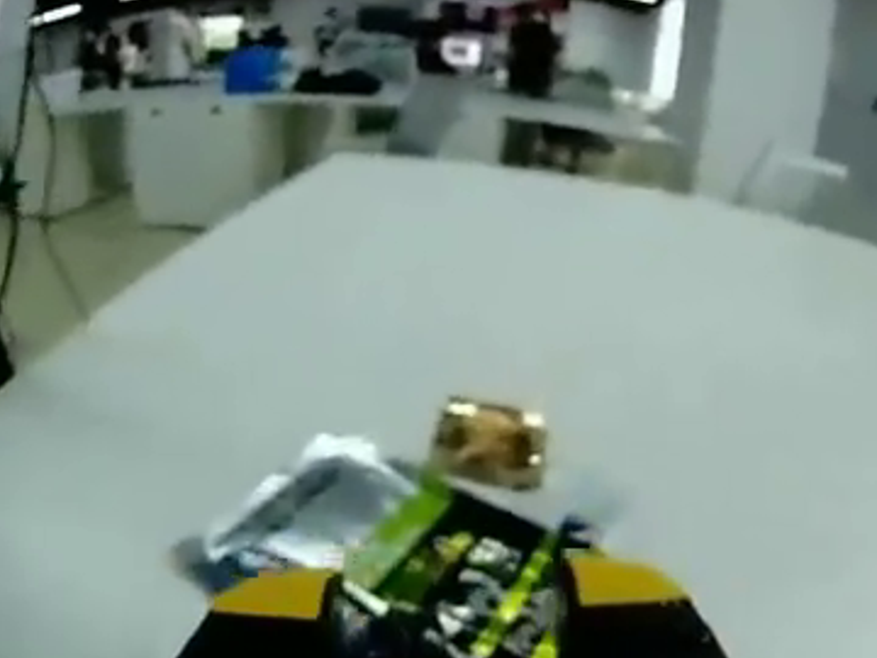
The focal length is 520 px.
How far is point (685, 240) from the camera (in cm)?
67.8
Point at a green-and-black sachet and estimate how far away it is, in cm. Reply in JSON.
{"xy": [449, 625], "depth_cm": 18.2}
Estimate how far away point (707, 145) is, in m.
2.375
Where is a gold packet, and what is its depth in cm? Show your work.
Location: (488, 442)
Opposite edges: (435, 433), (545, 455)
Size in the image = √((545 − 435)² + (455 − 433)²) = 112 px
Physical size ≈ 6.3 cm
Distance from the camera = focal length × physical size / size in the image = 520 × 6.3 / 112 = 29.2 cm
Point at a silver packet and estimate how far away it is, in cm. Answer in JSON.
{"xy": [291, 508], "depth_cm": 22.9}
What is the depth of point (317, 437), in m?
0.279
